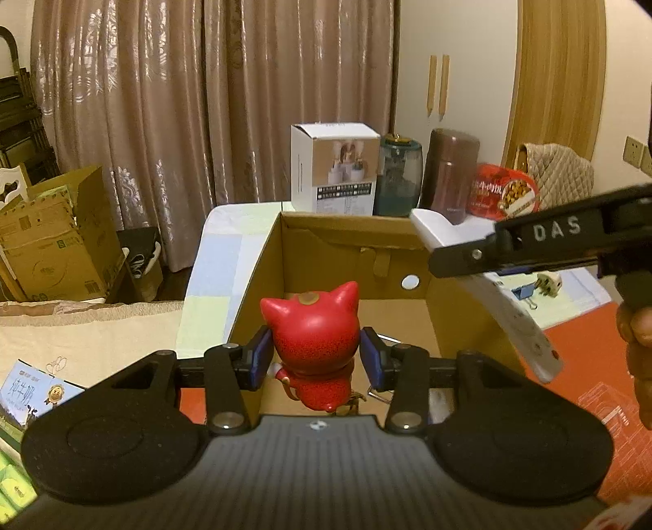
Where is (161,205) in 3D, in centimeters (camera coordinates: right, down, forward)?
(-82.1, -27.8, 143.1)

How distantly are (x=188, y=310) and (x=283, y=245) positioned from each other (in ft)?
0.544

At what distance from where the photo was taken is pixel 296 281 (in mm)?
418

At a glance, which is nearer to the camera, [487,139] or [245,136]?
[487,139]

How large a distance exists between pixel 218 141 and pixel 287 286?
3.513ft

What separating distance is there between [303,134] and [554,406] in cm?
52.4

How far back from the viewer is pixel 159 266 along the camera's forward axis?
1.433 m

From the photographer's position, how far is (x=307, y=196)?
54.3cm

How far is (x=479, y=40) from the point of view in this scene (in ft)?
2.105

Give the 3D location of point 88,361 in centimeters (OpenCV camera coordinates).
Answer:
(-58.8, 26.3, 58.2)

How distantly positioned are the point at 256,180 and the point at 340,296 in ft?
4.398

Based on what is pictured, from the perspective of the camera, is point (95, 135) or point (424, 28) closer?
point (424, 28)

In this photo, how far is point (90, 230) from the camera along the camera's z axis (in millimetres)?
779

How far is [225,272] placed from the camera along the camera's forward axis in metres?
0.470

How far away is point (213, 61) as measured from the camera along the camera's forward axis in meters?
1.033

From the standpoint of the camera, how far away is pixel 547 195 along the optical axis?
69.0cm

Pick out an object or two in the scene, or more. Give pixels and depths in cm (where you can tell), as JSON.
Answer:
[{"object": "brown flask", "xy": [448, 173], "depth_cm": 56.5}, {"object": "red cat figurine", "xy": [311, 342], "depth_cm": 13.3}, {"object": "red food tub", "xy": [503, 195], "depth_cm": 61.5}, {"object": "open cardboard box", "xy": [350, 236], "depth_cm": 37.0}, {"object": "wooden door", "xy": [558, 77]}, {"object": "beige plug", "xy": [547, 283], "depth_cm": 41.6}]

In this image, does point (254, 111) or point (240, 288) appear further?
point (254, 111)
